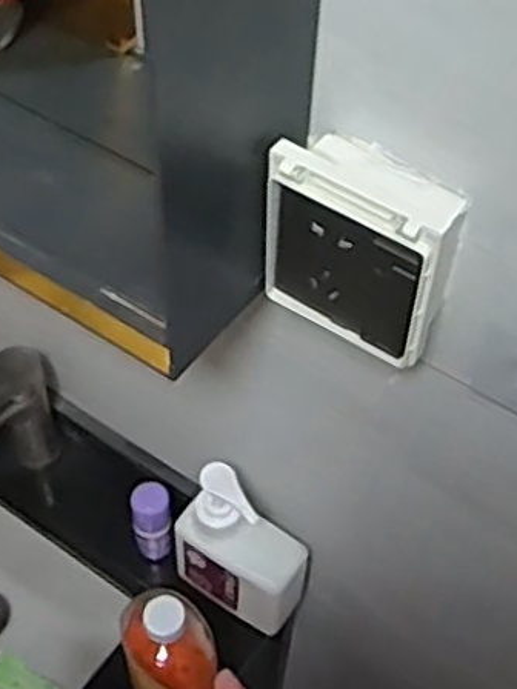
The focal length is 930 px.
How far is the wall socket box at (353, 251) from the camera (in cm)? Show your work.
Edges: (265, 193), (446, 289)
True span ≈ 10.8 cm
Span in the image = sqrt((446 - 265)^2 + (289 - 193)^2) = 205 px
Depth = focal length * true span / span in the image = 930 * 10.8 / 205 = 49.0 cm
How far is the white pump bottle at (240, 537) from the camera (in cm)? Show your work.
Edges: (180, 514), (302, 598)
True span ≈ 12.5 cm
Span in the image = sqrt((302 - 180)^2 + (598 - 514)^2) = 148 px
Depth = focal length * true span / span in the image = 930 * 12.5 / 148 = 78.5 cm
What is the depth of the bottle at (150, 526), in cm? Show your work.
Edges: (148, 481), (153, 561)
True span ≈ 7.3 cm
Span in the image = sqrt((153 - 148)^2 + (561 - 481)^2) = 80 px
Depth = focal length * true span / span in the image = 930 * 7.3 / 80 = 84.9 cm
